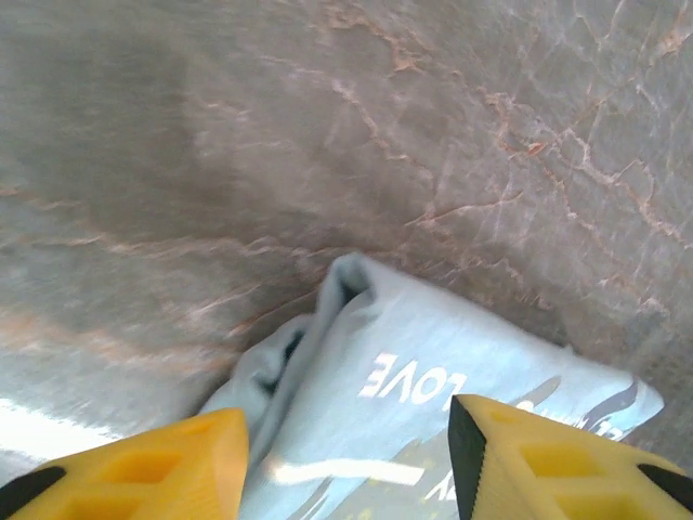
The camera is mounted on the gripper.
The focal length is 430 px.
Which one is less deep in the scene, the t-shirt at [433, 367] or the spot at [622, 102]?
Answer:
It looks like the t-shirt at [433, 367] is nearer.
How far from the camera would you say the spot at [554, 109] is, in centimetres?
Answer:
It's roughly 16.1 centimeters from the lens.
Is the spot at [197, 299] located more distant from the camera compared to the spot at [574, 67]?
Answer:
no
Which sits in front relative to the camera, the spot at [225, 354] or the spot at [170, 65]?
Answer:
Looks like the spot at [170, 65].
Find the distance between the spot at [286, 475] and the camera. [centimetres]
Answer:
It's about 10.8 centimeters away.
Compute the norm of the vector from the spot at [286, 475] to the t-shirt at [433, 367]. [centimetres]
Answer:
5.0 centimeters or so.
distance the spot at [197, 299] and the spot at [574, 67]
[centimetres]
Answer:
Estimated: 15.8 centimeters.
